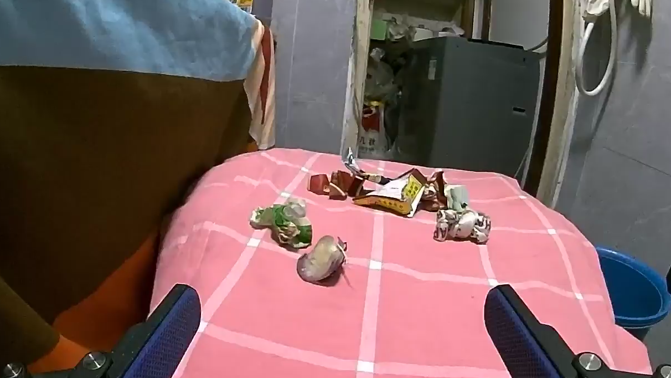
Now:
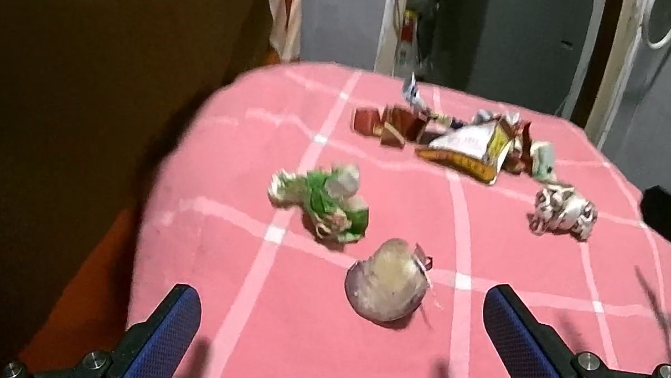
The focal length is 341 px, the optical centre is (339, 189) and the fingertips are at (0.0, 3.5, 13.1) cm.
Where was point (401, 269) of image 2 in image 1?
[328, 251]
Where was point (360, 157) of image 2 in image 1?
[312, 204]
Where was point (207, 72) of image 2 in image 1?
[205, 153]
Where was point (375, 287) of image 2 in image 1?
[314, 264]
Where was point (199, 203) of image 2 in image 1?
[206, 224]
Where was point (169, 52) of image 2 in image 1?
[182, 135]
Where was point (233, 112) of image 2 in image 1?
[225, 179]
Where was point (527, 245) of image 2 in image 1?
[431, 247]
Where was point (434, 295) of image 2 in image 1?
[355, 271]
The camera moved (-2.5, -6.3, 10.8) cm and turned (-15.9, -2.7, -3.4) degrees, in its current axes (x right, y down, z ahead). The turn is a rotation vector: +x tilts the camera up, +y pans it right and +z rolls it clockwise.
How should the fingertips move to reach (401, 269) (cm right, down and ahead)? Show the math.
Match in image 1: (328, 251)
Lens distortion: small
With the camera's turn undone = (328, 251) rotated by (15.9, 2.7, 3.4) degrees = (343, 155)
Disparity in y = 155 - 269 = -114 px
Pixels from centre = 155 - 189 = -34 px
Depth = (focal length * move down - pixels from centre * move ahead) / disparity = (341 * (-6.3) - (-34) * 10.8) / (-114) = (-2148.3 - (-367.2)) / (-114) = -1781.1 / (-114) = 15.6 cm
Right of the camera = (x - centre x) * depth / focal length = (401 - 339) * 15.6 / 341 = 2.8 cm
Down from the camera = (y - centre y) * depth / focal length = (269 - 189) * 15.6 / 341 = 3.7 cm
From the fingertips = (right, down, depth) - fingertips = (2.8, 3.7, 15.6) - (0.0, 3.5, 13.1) = (2.8, 0.2, 2.5) cm
If I closed now, would that point be between the fingertips? no
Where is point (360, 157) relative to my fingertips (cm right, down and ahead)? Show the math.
Match in image 1: (312, 204)
Lens distortion: small
With the camera's turn undone = (312, 204) rotated by (15.9, 2.7, 3.4) degrees = (330, 107)
Disparity in y = 107 - 157 = -50 px
Pixels from centre = 107 - 189 = -82 px
Depth = (focal length * move down - pixels from centre * move ahead) / disparity = (341 * (-6.3) - (-82) * 10.8) / (-50) = (-2148.3 - (-885.6)) / (-50) = -1262.7 / (-50) = 25.3 cm
Right of the camera = (x - centre x) * depth / focal length = (360 - 339) * 25.3 / 341 = 1.6 cm
Down from the camera = (y - centre y) * depth / focal length = (157 - 189) * 25.3 / 341 = -2.4 cm
From the fingertips = (right, down, depth) - fingertips = (1.6, -2.4, 25.3) - (0.0, 3.5, 13.1) = (1.6, -5.9, 12.2) cm
If I closed now, would that point be between the fingertips? no
